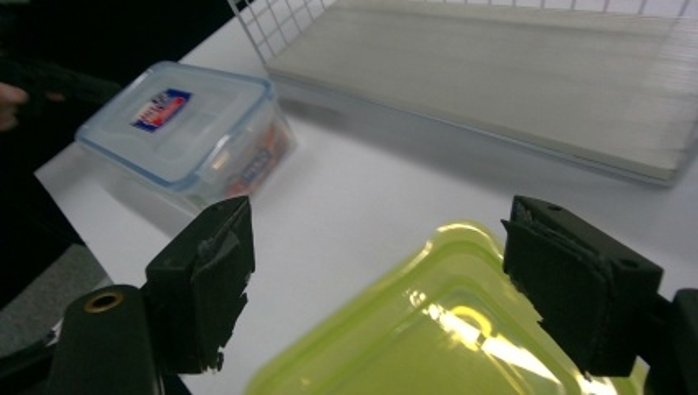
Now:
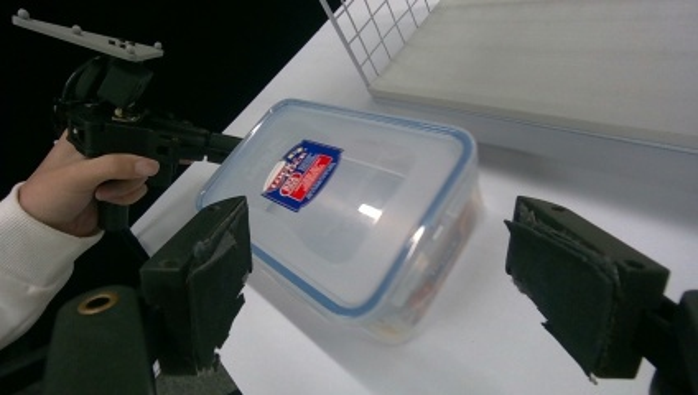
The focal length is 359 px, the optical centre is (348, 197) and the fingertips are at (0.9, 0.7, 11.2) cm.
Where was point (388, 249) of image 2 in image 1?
[204, 148]
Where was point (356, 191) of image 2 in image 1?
[194, 118]
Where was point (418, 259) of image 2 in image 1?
[224, 155]
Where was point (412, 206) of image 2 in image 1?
[225, 124]
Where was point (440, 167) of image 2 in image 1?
[248, 102]
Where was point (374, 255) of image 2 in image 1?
[194, 153]
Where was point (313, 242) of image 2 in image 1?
[157, 150]
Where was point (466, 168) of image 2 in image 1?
[264, 103]
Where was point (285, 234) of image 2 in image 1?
[142, 146]
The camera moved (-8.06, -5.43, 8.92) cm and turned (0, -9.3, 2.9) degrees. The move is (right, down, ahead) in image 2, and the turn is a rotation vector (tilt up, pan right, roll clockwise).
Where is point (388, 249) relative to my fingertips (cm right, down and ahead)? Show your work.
Same point in image 1: (204, 148)
Lens distortion: small
Without the rotation = (204, 148) rotated by (0, 9.3, -2.9) degrees = (266, 156)
Disparity in x = 266 − 388 = -122 px
Pixels from centre = 266 − 348 = -82 px
Depth = (focal length × move right − pixels from centre × move ahead) / disparity = (359 × (-8.06) − (-82) × 8.92) / (-122) = (-2893.54 − (-731.44)) / (-122) = -2162.1 / (-122) = 17.7 cm
Right of the camera = (x − centre x) × depth / focal length = (388 − 348) × 17.7 / 359 = 2.0 cm
Down from the camera = (y − centre y) × depth / focal length = (249 − 197) × 17.7 / 359 = 2.6 cm
Offset = (right, down, depth) − fingertips = (2.0, 2.6, 17.7) − (0.9, 0.7, 11.2) = (1.1, 1.9, 6.5) cm
Between the fingers? no
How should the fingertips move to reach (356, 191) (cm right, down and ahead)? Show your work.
Same point in image 1: (194, 118)
Lens distortion: small
Without the rotation = (194, 118) rotated by (0, 9.3, -2.9) degrees = (256, 128)
Disparity in x = 256 − 356 = -100 px
Pixels from centre = 256 − 348 = -92 px
Depth = (focal length × move right − pixels from centre × move ahead) / disparity = (359 × (-8.06) − (-92) × 8.92) / (-100) = (-2893.54 − (-820.64)) / (-100) = -2072.9 / (-100) = 20.7 cm
Right of the camera = (x − centre x) × depth / focal length = (356 − 348) × 20.7 / 359 = 0.5 cm
Down from the camera = (y − centre y) × depth / focal length = (191 − 197) × 20.7 / 359 = -0.3 cm
Offset = (right, down, depth) − fingertips = (0.5, -0.3, 20.7) − (0.9, 0.7, 11.2) = (-0.4, -1.0, 9.5) cm
Between the fingers? no
